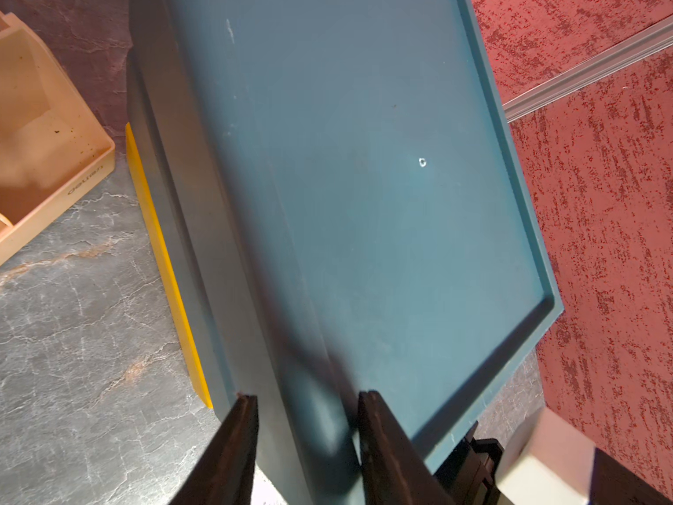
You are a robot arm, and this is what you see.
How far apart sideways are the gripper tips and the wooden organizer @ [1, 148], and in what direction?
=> Left 0.230 m.
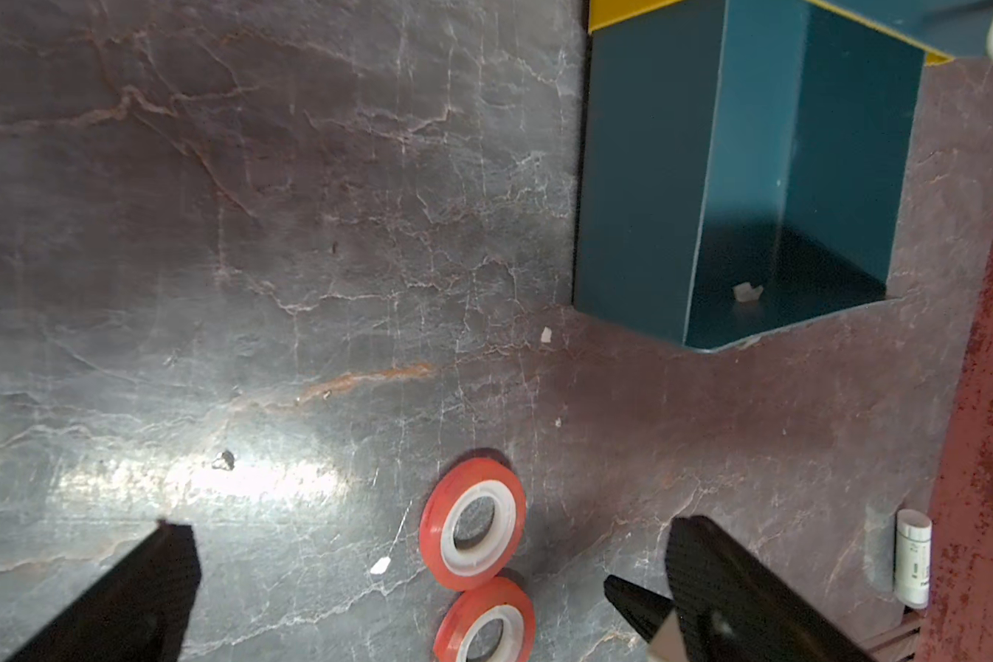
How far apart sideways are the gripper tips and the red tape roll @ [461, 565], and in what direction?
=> Right 0.013 m.
